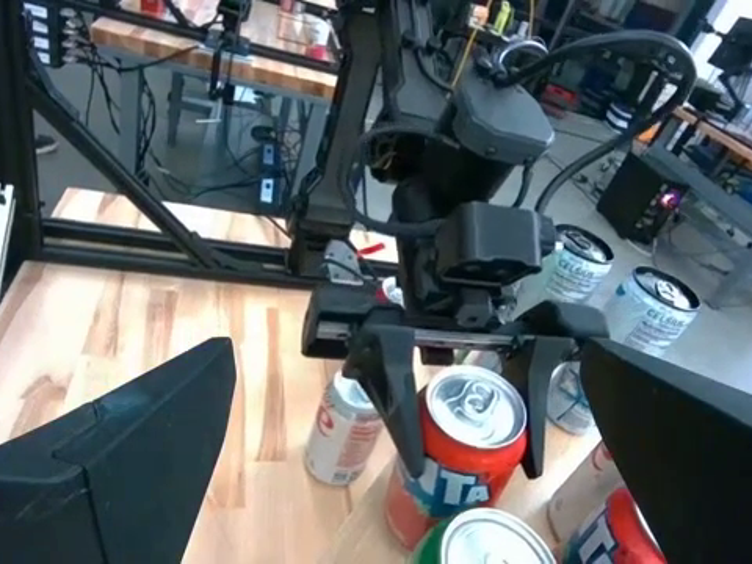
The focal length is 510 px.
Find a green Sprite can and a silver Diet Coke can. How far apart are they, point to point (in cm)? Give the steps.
Green Sprite can: at (486, 535), depth ≈ 21.9 cm
Silver Diet Coke can: at (350, 423), depth ≈ 45.1 cm
Offset across the image ≈ 7.2 cm
Depth offset = 45.1 − 21.9 = 23.2 cm
Straight-line distance = √(offset across the image² + depth offset²) = √(7.2² + 23.2²) = 24.3 cm
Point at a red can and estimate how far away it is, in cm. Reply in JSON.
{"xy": [472, 404], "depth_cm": 27.4}
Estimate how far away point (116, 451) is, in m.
0.066
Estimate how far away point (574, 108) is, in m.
5.173
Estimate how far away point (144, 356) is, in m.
0.573
